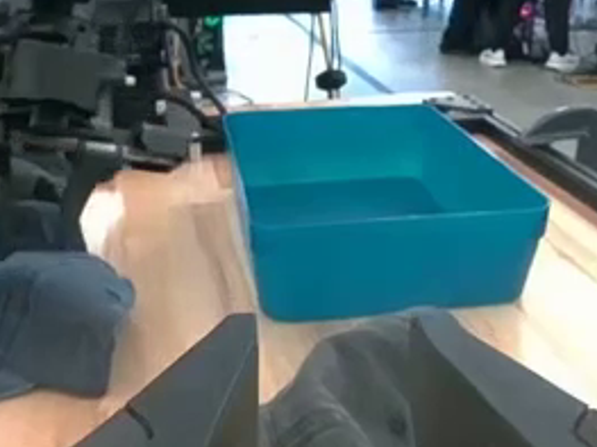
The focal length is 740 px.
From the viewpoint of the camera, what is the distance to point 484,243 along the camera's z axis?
0.446 m

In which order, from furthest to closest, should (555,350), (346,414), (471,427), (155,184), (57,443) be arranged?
(155,184)
(555,350)
(57,443)
(346,414)
(471,427)

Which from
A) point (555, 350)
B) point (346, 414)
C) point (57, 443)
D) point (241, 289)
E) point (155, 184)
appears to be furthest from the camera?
point (155, 184)

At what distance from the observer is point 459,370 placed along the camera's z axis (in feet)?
0.284

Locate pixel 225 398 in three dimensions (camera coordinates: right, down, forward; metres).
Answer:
(-0.008, 0.018, 0.076)

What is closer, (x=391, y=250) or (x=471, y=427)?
(x=471, y=427)

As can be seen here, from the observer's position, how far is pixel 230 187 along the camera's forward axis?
2.169ft

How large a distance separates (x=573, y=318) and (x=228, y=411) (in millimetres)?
420

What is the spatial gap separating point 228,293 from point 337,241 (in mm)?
94

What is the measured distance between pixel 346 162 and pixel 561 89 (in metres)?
3.162

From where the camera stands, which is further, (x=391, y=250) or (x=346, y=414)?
(x=391, y=250)

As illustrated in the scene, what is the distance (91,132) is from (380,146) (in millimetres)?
293

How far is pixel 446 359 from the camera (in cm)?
9.1

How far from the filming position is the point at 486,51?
3.848m

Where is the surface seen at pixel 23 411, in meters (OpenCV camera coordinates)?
(-0.142, 0.097, 0.373)

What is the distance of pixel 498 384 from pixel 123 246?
496 millimetres

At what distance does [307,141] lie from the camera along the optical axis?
2.145 ft

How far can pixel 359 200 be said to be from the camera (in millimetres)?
626

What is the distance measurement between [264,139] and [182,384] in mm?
579

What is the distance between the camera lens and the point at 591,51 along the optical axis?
389.0 cm

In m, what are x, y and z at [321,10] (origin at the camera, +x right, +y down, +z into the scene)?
(0.032, -0.311, 1.072)

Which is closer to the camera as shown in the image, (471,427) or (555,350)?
(471,427)

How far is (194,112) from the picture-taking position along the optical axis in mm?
729
